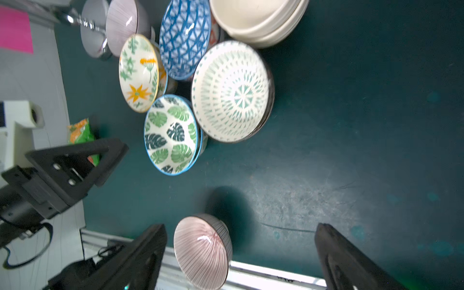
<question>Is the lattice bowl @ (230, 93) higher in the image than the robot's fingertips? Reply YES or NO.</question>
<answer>YES</answer>
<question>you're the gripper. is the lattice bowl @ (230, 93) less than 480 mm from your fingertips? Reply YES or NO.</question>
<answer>YES</answer>
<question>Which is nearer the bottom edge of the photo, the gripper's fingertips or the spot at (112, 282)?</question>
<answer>the spot at (112, 282)</answer>
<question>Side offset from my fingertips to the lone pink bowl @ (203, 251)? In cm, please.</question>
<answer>5.6 cm left</answer>
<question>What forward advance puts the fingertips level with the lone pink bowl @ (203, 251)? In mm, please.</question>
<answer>117 mm</answer>
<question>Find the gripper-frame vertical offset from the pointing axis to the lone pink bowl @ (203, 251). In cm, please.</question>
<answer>20.5 cm down</answer>
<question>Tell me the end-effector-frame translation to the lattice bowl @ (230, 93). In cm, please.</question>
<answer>0.6 cm left, 3.9 cm up, 19.9 cm forward</answer>
